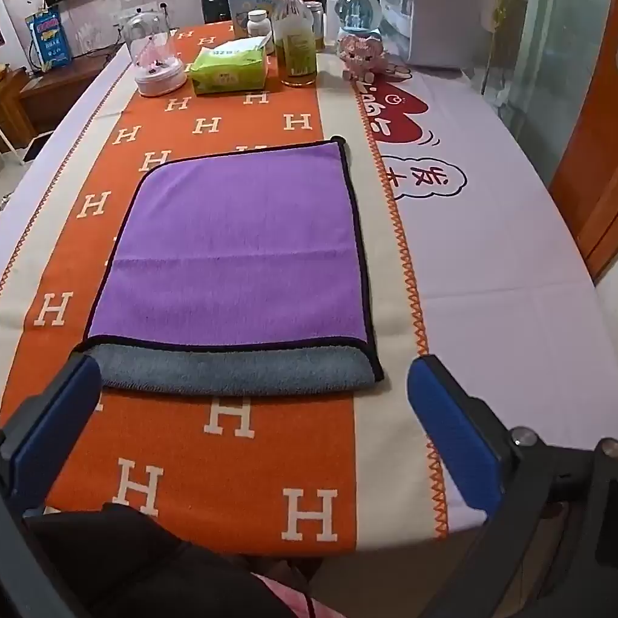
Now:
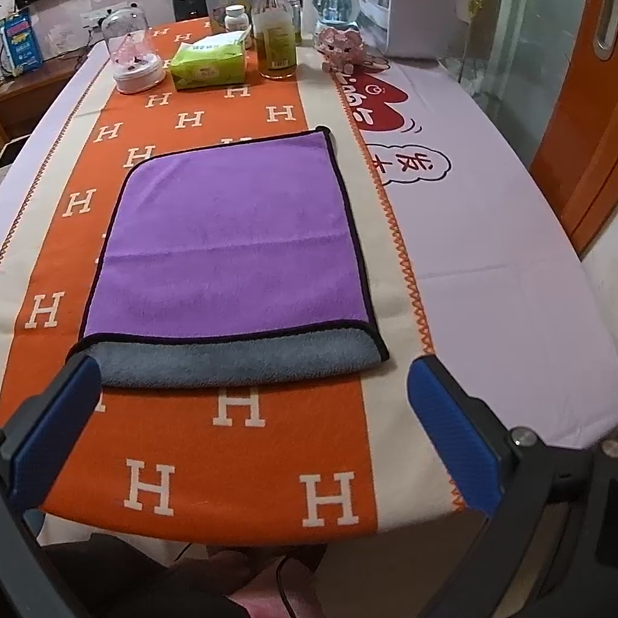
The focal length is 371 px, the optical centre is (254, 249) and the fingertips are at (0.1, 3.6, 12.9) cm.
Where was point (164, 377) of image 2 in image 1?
[160, 382]
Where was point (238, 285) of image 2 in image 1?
[241, 295]
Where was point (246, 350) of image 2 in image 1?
[241, 361]
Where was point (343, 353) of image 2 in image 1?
[337, 371]
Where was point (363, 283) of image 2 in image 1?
[365, 300]
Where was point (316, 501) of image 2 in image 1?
[297, 515]
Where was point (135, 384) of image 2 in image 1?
[133, 387]
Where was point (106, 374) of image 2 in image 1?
[107, 376]
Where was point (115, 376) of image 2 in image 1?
[114, 378]
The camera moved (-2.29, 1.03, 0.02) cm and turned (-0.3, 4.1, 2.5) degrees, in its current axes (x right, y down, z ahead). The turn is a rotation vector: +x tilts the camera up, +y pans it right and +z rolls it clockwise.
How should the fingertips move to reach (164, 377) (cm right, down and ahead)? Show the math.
Same point in image 1: (160, 382)
Lens distortion: small
Corrected for the turn = (160, 382) rotated by (0.3, -4.1, -2.5) degrees = (137, 387)
Disparity in x = 137 - 164 = -27 px
Pixels from centre = 137 - 254 = -117 px
Depth = (focal length * move right - pixels from centre * move ahead) / disparity = (371 * (-2.29) - (-117) * 0.02) / (-27) = (-849.59 - (-2.34)) / (-27) = -847.25 / (-27) = 31.4 cm
Right of the camera: about -8.1 cm
Down from the camera: about 11.6 cm
Offset = (right, down, depth) - fingertips = (-8.1, 11.6, 31.4) - (0.1, 3.6, 12.9) = (-8.2, 8.0, 18.5) cm
Is that point where the fingertips would close? no
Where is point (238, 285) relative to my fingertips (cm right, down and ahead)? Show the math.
Same point in image 1: (241, 295)
Lens distortion: small
Corrected for the turn = (241, 295) rotated by (0.3, -4.1, -2.5) degrees = (216, 294)
Disparity in x = 216 - 238 = -22 px
Pixels from centre = 216 - 254 = -38 px
Depth = (focal length * move right - pixels from centre * move ahead) / disparity = (371 * (-2.29) - (-38) * 0.02) / (-22) = (-849.59 - (-0.76)) / (-22) = -848.83 / (-22) = 38.6 cm
Right of the camera = (x - centre x) * depth / focal length = (238 - 254) * 38.6 / 371 = -1.7 cm
Down from the camera = (y - centre y) * depth / focal length = (285 - 249) * 38.6 / 371 = 3.7 cm
Offset = (right, down, depth) - fingertips = (-1.7, 3.7, 38.6) - (0.1, 3.6, 12.9) = (-1.8, 0.1, 25.7) cm
Is that point where the fingertips would close? no
